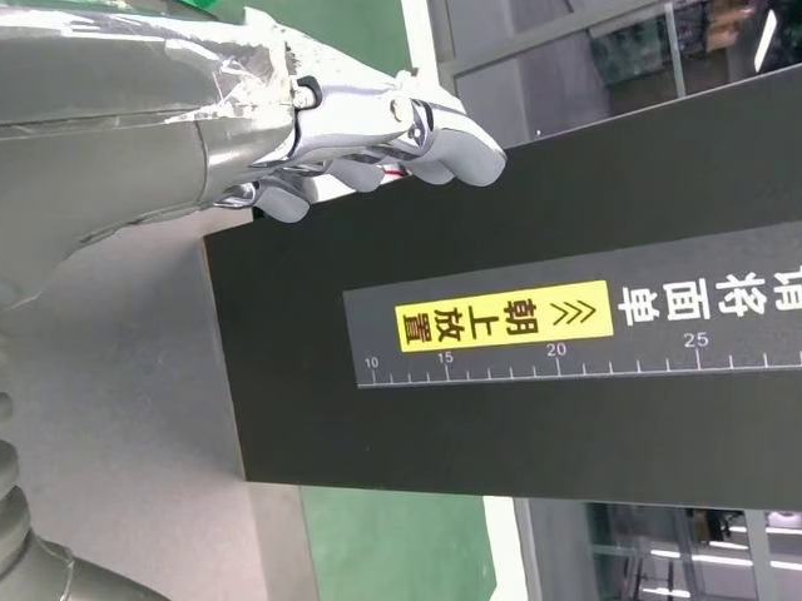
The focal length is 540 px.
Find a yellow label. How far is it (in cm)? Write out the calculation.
Location: (549, 313)
Edges: (398, 331), (609, 307)
Size in the image = sqrt((609 - 398)^2 + (331 - 307)^2) = 212 px
Real size: about 9.1 cm
Distance from the camera = focal length * real size / size in the image = 540 * 9.1 / 212 = 23.2 cm
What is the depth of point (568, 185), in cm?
20.8
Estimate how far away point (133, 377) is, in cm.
26.5
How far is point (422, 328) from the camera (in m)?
0.248
